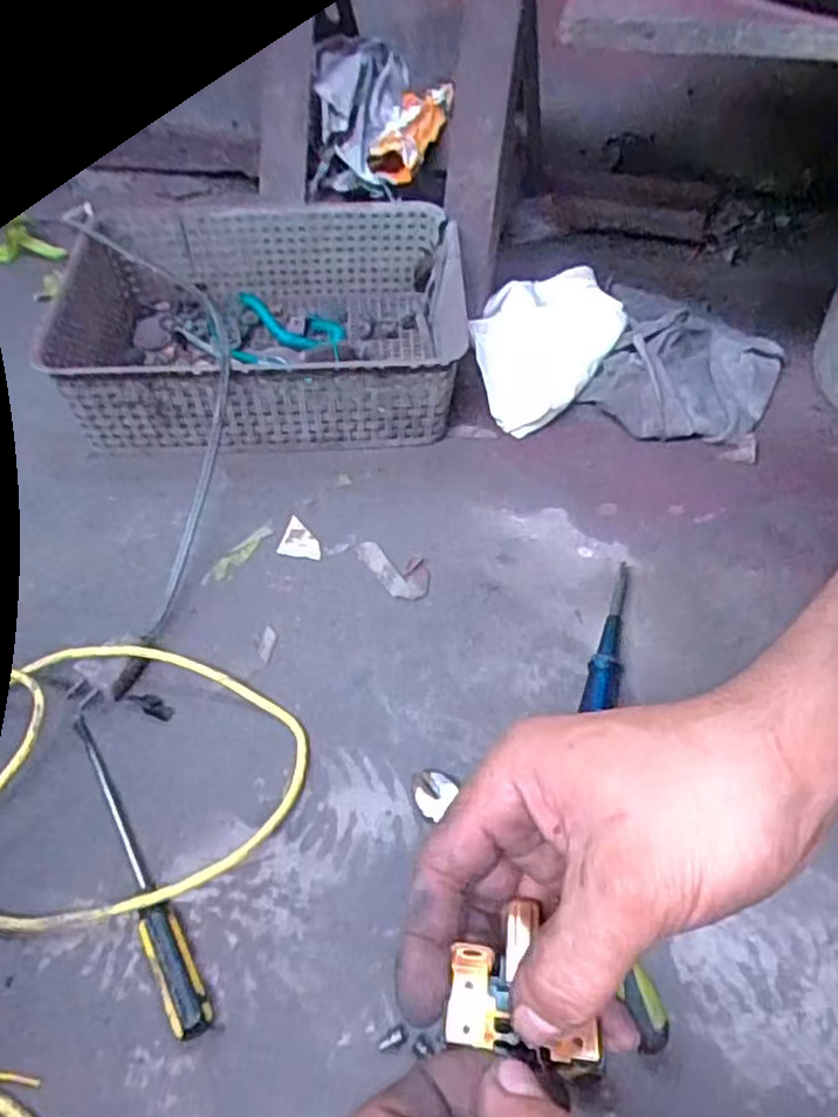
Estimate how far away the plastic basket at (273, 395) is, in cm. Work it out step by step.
Edge pixels: (37, 331), (468, 322)
Real size parallel to the image plane ≈ 39.6 cm
Size in the image = √((468 - 37)² + (331 - 322)²) = 431 px
Focal length ≈ 780 px
Distance = focal length × real size / size in the image = 780 × 39.6 / 431 = 71.7 cm
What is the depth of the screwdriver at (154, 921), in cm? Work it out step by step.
Edge pixels: (81, 712), (195, 1038)
Real size parallel to the image plane ≈ 19.8 cm
Size in the image = √((195 - 81)² + (1038 - 712)²) = 345 px
Distance = focal length × real size / size in the image = 780 × 19.8 / 345 = 44.8 cm
